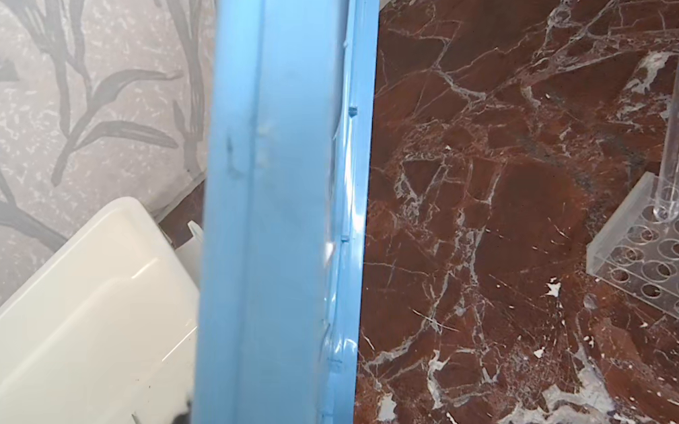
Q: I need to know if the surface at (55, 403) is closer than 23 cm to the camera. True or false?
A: false
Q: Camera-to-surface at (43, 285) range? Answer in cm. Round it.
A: 35 cm
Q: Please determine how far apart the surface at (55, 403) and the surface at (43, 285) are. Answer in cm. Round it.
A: 13 cm
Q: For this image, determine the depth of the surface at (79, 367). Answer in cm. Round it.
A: 41 cm
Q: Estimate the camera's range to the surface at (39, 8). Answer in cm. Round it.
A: 42 cm
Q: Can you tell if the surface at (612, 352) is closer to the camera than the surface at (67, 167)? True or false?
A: true
